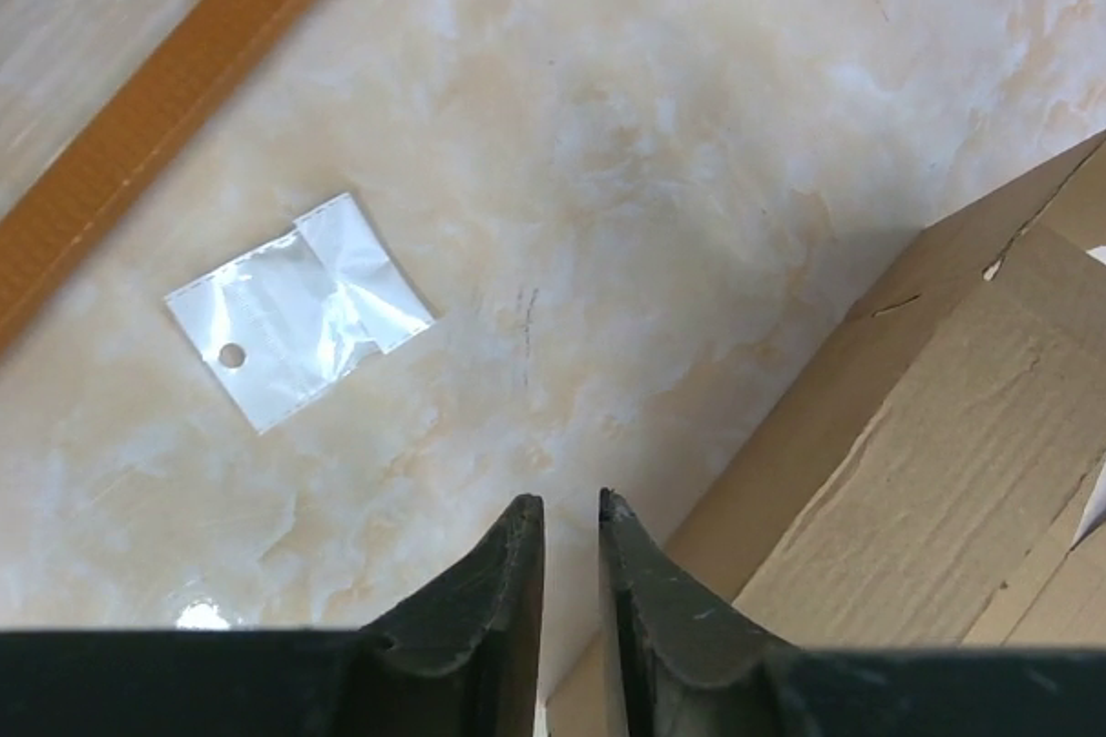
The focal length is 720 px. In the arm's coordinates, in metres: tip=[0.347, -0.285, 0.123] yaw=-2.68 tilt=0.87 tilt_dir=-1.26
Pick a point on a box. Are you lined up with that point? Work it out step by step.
Box: at (906, 497)
Going straight down, the gripper lands at: (522, 470)
Gap right in the image ~ 0.086 m
Gap up in the image ~ 0.000 m
Image right, in the arm's axes = (cos(yaw), sin(yaw)) = (cos(-2.68), sin(-2.68)) = (-0.895, -0.445)
Image up, in the arm's axes = (-sin(yaw), cos(yaw)) = (0.445, -0.895)
Move = gap right * image right + gap up * image up = 0.086 * (-0.895, -0.445) + 0.000 * (0.445, -0.895) = (-0.077, -0.038) m
Goal = tip + move = (0.347, -0.285) + (-0.077, -0.038) = (0.270, -0.323) m
Length of the move = sqrt((-0.077)**2 + (-0.038)**2) = 0.086 m
Lined up (within 0.02 m)? 0.086 >= 0.02, so no
